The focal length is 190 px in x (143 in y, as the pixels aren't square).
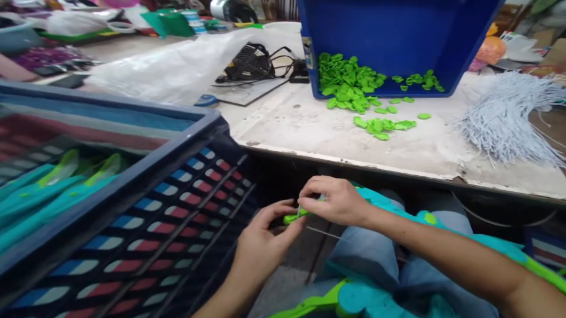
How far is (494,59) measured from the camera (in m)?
0.419

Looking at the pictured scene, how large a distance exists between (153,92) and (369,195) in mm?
632

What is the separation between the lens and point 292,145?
0.483 meters

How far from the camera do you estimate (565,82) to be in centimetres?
27.8

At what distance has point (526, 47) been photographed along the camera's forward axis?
0.714m

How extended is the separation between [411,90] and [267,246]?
25.66 inches

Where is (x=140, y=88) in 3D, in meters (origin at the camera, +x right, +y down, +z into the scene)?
(-0.358, -0.262, 0.685)

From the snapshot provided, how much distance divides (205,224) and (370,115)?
490 millimetres

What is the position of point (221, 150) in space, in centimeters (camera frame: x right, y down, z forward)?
(-10.9, -2.7, 45.4)

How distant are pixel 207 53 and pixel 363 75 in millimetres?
438

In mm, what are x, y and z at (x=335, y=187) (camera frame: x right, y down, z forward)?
(70, 53, 266)

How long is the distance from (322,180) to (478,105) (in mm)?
582

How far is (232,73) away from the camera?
2.323 ft

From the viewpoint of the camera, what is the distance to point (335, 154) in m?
0.430

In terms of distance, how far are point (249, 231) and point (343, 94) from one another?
480 millimetres

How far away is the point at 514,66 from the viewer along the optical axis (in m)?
0.457

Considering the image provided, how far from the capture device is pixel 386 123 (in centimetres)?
42.5

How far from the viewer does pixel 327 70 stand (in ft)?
1.907
